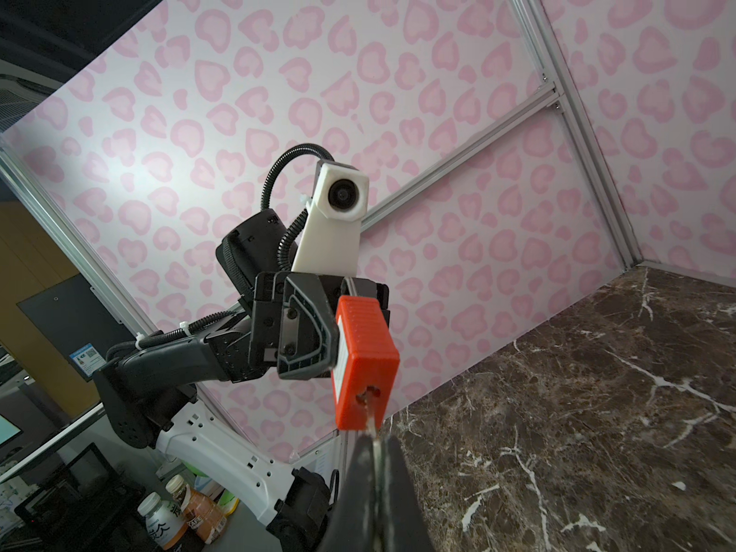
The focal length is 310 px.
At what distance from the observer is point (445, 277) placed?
28.78 inches

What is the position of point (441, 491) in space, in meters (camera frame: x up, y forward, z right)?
(-0.321, 0.488, 0.118)

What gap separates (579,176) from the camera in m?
0.68

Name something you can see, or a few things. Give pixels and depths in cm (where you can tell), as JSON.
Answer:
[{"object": "padlock", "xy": [366, 364], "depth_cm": 12.1}, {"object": "small metal key", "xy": [373, 423]}]

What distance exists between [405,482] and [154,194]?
80.6 centimetres

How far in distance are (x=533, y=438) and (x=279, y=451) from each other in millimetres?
632

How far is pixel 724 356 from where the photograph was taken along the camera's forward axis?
0.40 m

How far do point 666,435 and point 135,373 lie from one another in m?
0.66

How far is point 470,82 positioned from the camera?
0.64 metres

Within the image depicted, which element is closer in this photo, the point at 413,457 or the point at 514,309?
the point at 413,457

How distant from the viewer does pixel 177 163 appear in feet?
2.22

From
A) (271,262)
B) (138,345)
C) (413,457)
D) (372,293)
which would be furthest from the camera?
(413,457)

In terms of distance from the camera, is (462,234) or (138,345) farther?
(462,234)

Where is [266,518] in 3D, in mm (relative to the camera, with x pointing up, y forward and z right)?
(-316, 432, -140)

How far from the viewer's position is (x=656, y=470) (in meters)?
0.35

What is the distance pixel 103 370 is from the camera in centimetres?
39.8

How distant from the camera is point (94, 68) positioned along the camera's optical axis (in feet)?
2.08

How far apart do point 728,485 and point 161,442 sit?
0.66 m
